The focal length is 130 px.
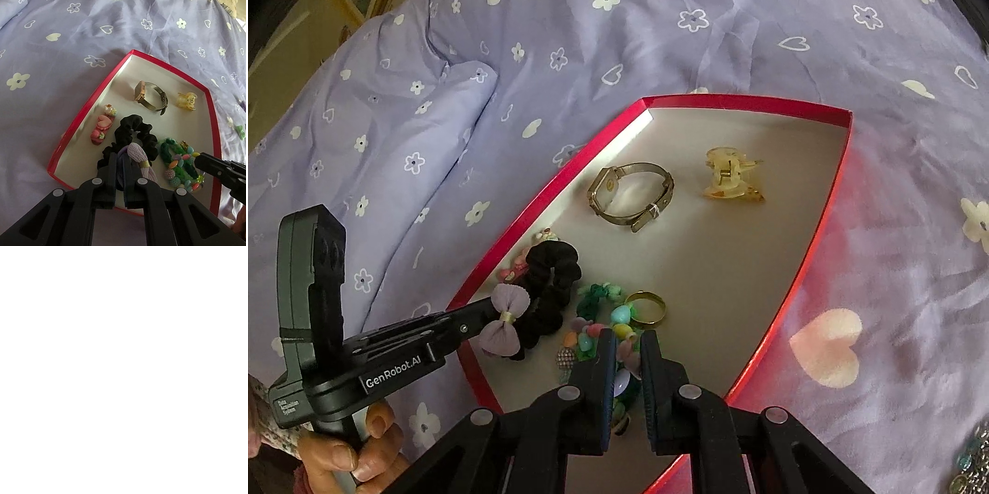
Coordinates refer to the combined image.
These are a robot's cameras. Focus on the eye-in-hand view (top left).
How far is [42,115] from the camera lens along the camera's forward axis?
0.136 meters

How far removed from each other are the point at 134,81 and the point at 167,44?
9.09 inches

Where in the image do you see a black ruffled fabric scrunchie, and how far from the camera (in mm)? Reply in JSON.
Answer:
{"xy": [140, 133], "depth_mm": 157}

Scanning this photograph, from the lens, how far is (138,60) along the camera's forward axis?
26.5 centimetres

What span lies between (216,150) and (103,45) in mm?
315

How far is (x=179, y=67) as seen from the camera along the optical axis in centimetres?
29.9

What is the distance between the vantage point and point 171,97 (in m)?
0.232

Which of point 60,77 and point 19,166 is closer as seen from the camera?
point 19,166

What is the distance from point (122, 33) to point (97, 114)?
0.857 feet

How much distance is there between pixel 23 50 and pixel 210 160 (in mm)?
379

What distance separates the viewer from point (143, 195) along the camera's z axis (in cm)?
6.8

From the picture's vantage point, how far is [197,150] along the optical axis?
180 mm

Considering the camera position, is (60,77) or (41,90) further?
(60,77)

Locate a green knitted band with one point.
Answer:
(167, 153)

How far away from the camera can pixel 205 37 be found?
13.64 inches

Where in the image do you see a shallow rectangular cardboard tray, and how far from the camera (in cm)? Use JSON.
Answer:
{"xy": [92, 101], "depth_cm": 15.0}

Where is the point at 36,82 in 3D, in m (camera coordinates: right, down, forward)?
(-0.133, -0.063, 0.156)

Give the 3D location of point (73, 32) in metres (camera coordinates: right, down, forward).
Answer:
(-0.123, -0.229, 0.242)

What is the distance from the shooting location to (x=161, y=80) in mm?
251

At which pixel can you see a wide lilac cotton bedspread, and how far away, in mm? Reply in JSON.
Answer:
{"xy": [46, 96], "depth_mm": 151}

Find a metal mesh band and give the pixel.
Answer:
(150, 97)

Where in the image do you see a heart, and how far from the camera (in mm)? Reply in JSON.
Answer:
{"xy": [102, 129], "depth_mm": 144}

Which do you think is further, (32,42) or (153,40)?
(153,40)
